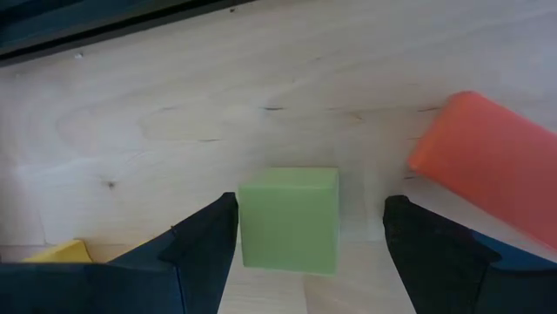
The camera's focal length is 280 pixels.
<question>In a 180-degree rotated copy of this photo, is the gripper to the left of the red block near [486, 152]?</question>
<answer>no</answer>
<question>If tape were laid horizontally from the left edge of the picture, which would it reach only using more tape, the red block near [486, 152] or the green block near [289, 197]?</question>
<answer>the red block</answer>
